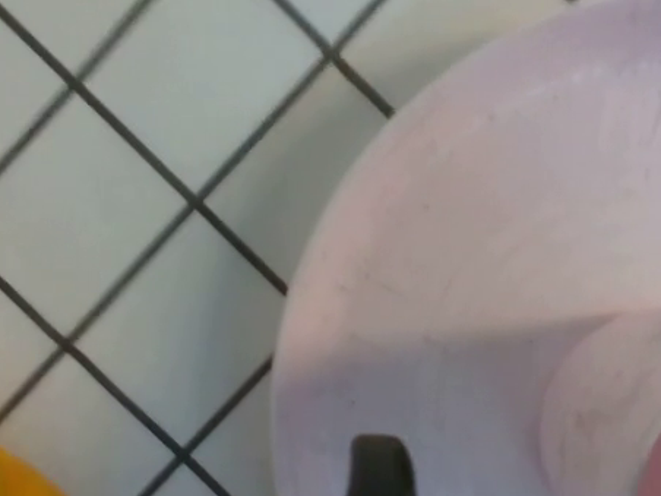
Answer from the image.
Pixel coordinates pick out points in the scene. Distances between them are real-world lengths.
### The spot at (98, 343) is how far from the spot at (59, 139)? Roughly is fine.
60 mm

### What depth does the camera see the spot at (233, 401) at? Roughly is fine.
258 mm

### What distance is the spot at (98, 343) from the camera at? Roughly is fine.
256 mm

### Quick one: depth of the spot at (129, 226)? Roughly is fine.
258 mm

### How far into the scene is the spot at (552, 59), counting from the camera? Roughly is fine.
239 mm

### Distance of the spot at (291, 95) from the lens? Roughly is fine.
259 mm

